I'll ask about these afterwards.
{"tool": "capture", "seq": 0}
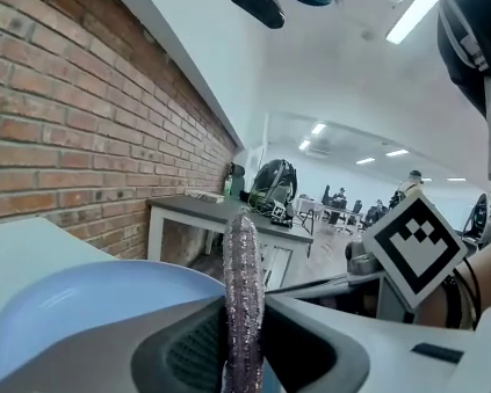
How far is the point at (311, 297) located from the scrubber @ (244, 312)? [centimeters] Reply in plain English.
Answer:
The point at (311, 297) and the scrubber @ (244, 312) sit about 7.4 cm from each other.
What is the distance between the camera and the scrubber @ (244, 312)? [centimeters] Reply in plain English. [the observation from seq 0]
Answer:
The camera is separated from the scrubber @ (244, 312) by 8.0 cm.
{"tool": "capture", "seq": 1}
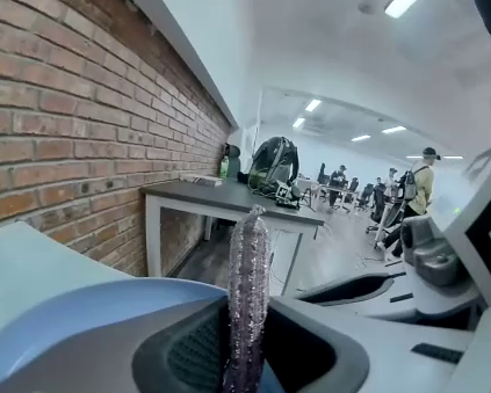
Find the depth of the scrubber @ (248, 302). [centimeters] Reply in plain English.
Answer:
Along the camera's viewing axis, the scrubber @ (248, 302) is 7.9 cm out.
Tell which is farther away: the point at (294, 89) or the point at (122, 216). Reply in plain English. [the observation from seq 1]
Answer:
Checking the point at (294, 89) against the point at (122, 216), the farther from the camera turns out to be the point at (294, 89).
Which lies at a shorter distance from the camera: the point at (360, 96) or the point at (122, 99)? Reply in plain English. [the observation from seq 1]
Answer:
Of the point at (360, 96) and the point at (122, 99), the shallower in depth is the point at (122, 99).
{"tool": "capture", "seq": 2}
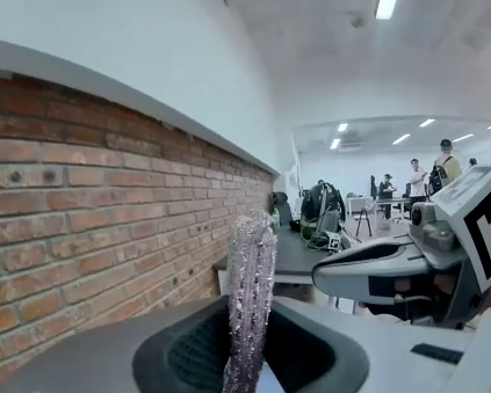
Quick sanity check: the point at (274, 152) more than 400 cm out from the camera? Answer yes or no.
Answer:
No
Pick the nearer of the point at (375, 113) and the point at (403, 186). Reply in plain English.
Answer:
Of the two, the point at (375, 113) and the point at (403, 186), the one nearest the camera is the point at (375, 113).
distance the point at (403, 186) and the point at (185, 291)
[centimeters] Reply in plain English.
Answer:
The 3D distance between the point at (403, 186) and the point at (185, 291) comes to 595.5 cm.
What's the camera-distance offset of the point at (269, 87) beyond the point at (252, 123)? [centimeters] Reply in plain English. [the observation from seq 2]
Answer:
From the camera, the point at (269, 87) is more distant than the point at (252, 123) by 107.0 cm.
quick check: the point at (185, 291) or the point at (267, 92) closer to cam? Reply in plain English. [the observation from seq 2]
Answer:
Comparing the point at (185, 291) with the point at (267, 92), the nearer to the camera is the point at (185, 291).
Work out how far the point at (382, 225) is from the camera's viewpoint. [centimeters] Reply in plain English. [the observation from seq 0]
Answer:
Measured from the camera, the point at (382, 225) is 10.9 cm away.
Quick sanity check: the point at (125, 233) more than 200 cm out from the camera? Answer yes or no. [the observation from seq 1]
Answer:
No
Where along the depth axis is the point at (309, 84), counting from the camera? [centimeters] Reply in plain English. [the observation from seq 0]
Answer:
The camera is separated from the point at (309, 84) by 267.6 cm.
